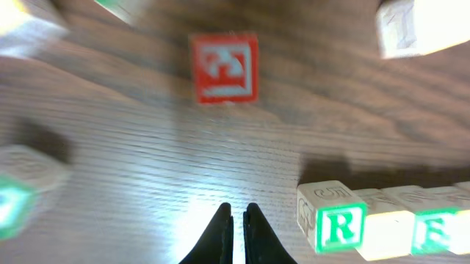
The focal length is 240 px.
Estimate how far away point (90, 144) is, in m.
0.137
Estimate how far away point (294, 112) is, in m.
0.148
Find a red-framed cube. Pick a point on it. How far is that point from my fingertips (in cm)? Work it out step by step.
Where the fingertips would meet: at (234, 216), depth ≈ 9.5 cm
Red-framed cube: at (224, 51), depth ≈ 10.6 cm
Ahead = object depth - fingertip depth = 10.6 - 9.5 = 1.1 cm
Right of the fingertips ≈ -0.4 cm
Down from the fingertips ≈ -6.9 cm
Total distance = sqrt(ahead^2 + right^2 + down^2) = sqrt(1.1^2 + (-0.4)^2 + (-6.9)^2) = 7.0 cm
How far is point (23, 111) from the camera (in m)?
0.128
